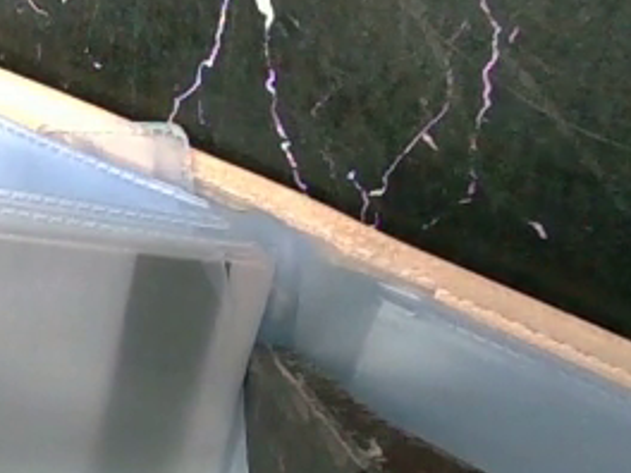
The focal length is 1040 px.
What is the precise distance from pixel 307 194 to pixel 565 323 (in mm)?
36

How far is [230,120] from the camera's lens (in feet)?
0.479

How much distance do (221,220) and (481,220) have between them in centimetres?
3.4

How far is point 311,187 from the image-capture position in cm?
14.4

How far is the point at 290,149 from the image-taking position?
0.143 m

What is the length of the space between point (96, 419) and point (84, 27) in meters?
0.058

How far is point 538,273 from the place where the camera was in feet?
0.439

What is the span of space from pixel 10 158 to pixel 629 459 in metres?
0.094

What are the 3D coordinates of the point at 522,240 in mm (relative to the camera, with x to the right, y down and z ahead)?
(24, 0, 134)

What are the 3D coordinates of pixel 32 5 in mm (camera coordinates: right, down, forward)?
(-44, -36, 155)

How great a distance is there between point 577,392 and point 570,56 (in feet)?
0.129

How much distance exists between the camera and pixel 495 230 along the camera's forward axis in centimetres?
13.5

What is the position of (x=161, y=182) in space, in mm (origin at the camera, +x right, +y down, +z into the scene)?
(-22, -8, 145)

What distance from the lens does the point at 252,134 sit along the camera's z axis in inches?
5.72

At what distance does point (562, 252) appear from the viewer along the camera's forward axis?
0.132 meters

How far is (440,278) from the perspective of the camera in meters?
0.138

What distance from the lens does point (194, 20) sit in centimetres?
14.3
